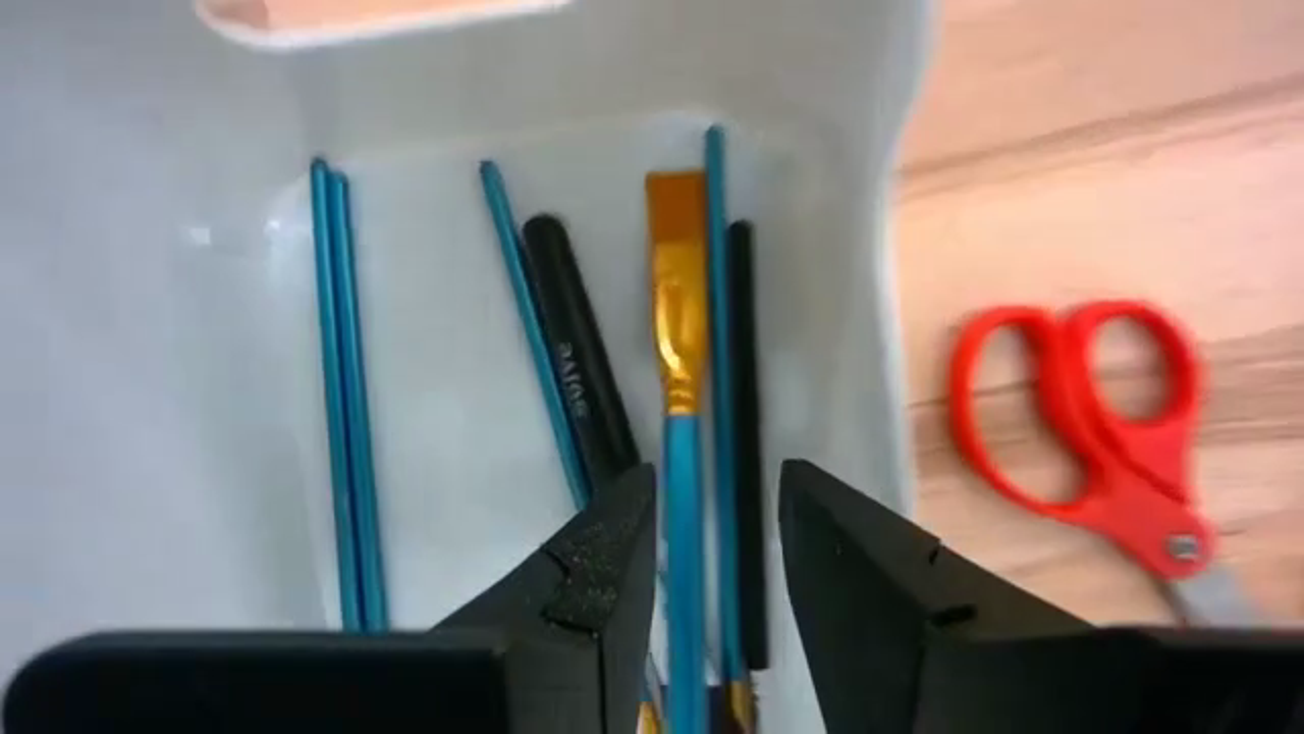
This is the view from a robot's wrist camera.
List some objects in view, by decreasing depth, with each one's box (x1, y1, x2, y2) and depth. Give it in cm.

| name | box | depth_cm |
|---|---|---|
| red scissors | [949, 302, 1255, 626] | 15.3 |
| black marker | [727, 220, 768, 671] | 15.3 |
| black marker | [522, 214, 640, 493] | 15.0 |
| white plastic bin | [0, 0, 927, 677] | 14.2 |

